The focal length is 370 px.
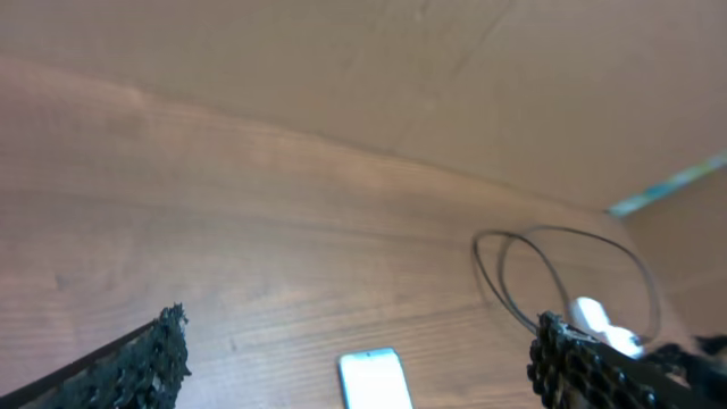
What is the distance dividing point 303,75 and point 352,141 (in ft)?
0.48

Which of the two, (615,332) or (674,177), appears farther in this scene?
(674,177)

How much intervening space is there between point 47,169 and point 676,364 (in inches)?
32.34

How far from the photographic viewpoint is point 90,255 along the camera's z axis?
337 millimetres

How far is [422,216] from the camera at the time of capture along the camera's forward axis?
59.0 centimetres

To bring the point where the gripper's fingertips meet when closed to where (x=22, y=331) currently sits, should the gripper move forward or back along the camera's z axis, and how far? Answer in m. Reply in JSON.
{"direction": "forward", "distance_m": 0.192}

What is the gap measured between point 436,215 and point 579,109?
0.996 feet

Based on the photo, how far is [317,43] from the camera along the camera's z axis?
1.480ft

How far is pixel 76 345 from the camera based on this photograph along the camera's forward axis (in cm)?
29.7

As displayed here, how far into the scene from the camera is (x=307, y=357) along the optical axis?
15.02 inches

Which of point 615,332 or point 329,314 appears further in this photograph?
point 615,332

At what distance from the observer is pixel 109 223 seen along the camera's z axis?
14.20 inches

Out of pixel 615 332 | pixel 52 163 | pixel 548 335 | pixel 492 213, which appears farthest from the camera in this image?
pixel 492 213

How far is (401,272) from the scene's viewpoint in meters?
0.51

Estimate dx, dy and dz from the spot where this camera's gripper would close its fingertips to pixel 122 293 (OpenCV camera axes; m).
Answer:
(-0.220, 0.047, 0.238)

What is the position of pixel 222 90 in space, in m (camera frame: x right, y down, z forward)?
(-0.188, -0.152, 0.485)

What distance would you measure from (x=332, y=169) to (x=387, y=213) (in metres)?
0.10

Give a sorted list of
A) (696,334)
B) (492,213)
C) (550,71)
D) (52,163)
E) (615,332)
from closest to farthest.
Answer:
(52,163) → (550,71) → (615,332) → (492,213) → (696,334)

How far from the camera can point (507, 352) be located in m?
0.52

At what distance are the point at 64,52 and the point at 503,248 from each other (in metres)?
0.68

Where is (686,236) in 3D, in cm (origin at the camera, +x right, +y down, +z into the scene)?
(76.1, 7.4, 86.3)

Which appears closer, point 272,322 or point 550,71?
point 272,322

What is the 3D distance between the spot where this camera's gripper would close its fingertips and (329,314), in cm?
34.0

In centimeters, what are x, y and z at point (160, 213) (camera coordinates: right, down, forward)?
(-21.7, 0.8, 39.1)

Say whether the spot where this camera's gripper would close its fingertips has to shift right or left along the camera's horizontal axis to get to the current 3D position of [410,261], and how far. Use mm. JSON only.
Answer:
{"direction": "right", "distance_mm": 66}

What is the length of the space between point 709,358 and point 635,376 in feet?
2.21

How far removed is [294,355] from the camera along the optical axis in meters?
0.38
